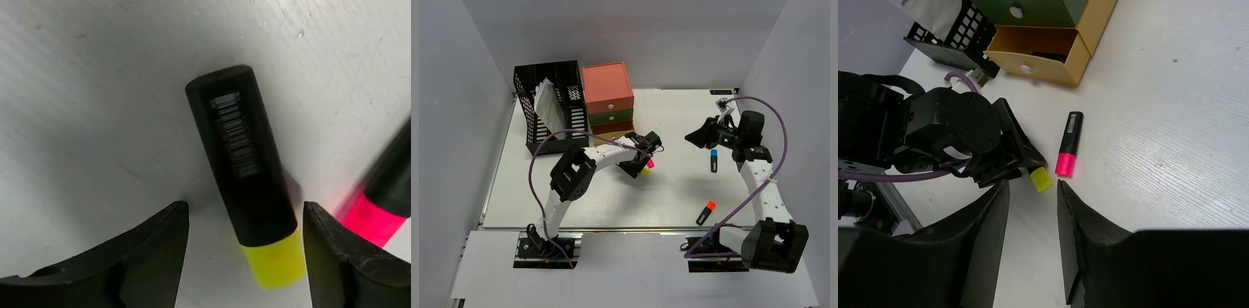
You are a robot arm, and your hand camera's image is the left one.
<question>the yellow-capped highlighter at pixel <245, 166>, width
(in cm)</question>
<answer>2.6 cm</answer>
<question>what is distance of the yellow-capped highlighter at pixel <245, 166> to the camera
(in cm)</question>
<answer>13.0 cm</answer>
